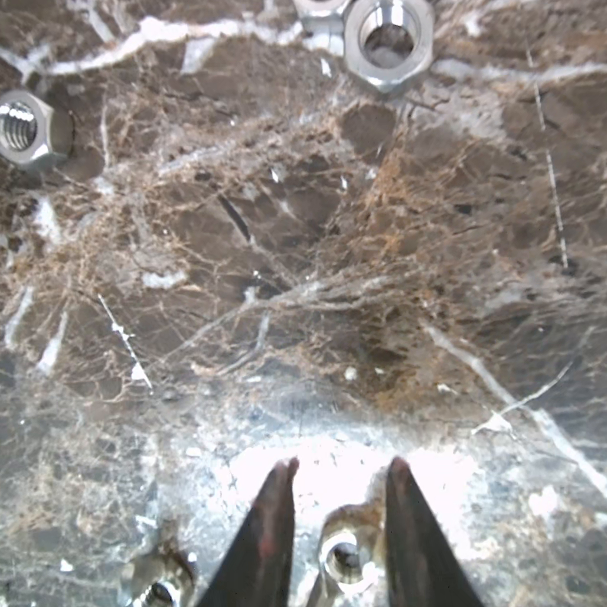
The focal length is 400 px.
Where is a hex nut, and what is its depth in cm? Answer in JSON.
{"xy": [389, 6], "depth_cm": 10.7}
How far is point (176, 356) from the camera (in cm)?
13.5
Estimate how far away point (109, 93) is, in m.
0.13
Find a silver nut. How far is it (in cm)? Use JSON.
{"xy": [30, 129], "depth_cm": 13.1}
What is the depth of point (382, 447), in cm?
12.7
